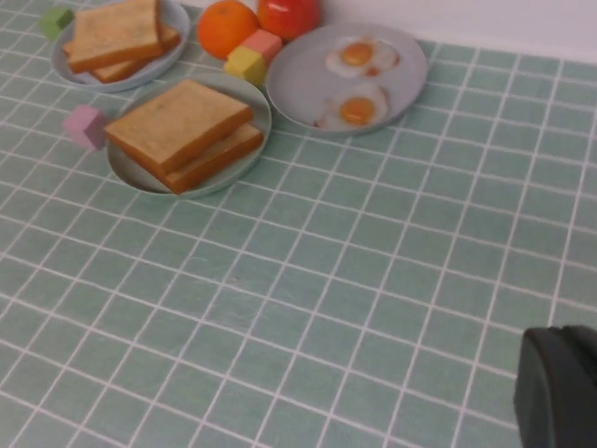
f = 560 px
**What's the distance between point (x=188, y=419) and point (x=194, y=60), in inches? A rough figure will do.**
18 inches

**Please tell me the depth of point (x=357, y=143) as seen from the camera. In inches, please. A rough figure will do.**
24 inches

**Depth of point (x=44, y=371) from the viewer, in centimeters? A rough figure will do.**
52 centimeters

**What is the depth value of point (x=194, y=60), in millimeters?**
748 millimeters

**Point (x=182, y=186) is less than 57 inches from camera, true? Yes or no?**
Yes

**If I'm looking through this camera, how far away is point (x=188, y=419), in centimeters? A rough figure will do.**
47 centimeters

